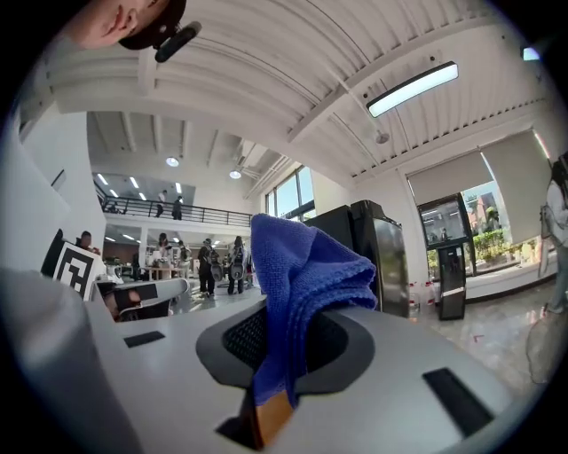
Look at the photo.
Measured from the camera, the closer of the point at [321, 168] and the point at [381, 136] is the point at [381, 136].
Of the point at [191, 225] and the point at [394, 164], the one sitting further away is the point at [191, 225].
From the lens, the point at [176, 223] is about 16 feet away.
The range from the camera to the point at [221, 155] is 18 feet.
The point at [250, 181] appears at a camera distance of 24 feet.
